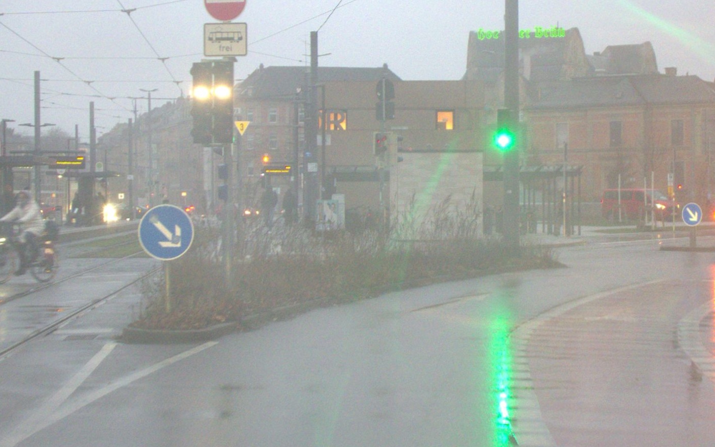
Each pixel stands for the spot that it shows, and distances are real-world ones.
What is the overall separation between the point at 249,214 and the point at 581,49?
28.2 metres

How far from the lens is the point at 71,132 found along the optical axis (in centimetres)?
1866

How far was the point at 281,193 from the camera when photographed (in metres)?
18.9

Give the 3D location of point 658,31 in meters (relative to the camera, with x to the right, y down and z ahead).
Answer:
(7.79, -4.93, 45.38)

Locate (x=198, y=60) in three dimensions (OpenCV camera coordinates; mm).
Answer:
(-2102, -2140, 23150)

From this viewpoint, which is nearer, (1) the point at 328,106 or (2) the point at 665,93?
(1) the point at 328,106

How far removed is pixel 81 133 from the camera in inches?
739

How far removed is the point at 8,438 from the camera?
1852 cm

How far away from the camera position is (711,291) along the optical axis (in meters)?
45.5

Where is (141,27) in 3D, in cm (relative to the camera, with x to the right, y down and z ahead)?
(-285, -257, 2309)

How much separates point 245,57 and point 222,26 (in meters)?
0.51

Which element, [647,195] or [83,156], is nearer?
[83,156]

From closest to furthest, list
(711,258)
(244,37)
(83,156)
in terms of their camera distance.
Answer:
(83,156) → (244,37) → (711,258)

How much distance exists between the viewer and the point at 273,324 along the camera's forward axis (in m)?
18.9

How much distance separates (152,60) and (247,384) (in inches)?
233

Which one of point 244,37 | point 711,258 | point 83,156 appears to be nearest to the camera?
point 83,156

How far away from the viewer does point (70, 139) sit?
18.8 meters

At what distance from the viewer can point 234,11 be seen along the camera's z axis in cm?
2312

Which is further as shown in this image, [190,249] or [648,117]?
[648,117]

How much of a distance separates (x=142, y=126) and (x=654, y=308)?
2883cm

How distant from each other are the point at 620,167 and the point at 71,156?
28941 millimetres

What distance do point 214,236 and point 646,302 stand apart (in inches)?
1118

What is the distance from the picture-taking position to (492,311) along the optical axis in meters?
19.0
